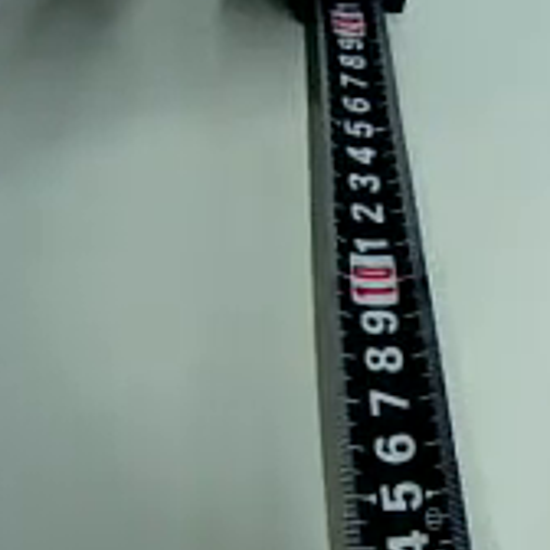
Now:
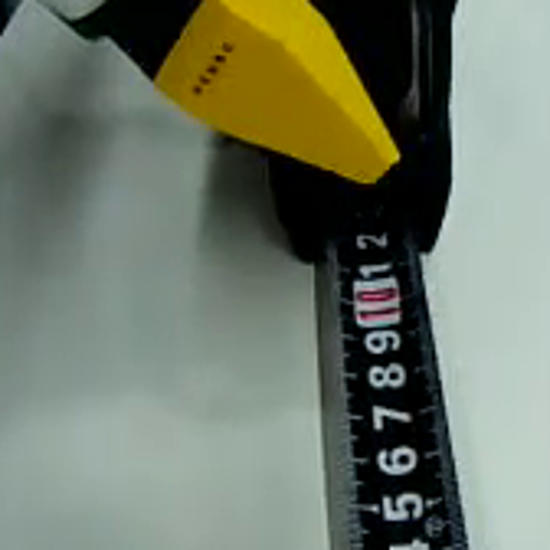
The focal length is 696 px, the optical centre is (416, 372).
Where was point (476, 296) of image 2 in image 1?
[445, 47]
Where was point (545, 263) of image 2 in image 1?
[499, 27]
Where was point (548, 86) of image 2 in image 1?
out of view
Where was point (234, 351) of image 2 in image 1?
[255, 89]
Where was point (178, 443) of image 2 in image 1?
[210, 148]
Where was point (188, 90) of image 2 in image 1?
out of view
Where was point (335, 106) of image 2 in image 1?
out of view
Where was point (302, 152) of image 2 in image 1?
out of view
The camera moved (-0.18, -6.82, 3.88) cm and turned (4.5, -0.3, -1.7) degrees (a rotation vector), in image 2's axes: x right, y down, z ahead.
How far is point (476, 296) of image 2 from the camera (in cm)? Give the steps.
Same point in image 1: (445, 47)
Lens distortion: too large to triangulate
Depth ≈ 17.4 cm
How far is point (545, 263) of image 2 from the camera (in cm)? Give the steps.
Same point in image 1: (499, 27)
Lens distortion: too large to triangulate
Depth ≈ 17.9 cm
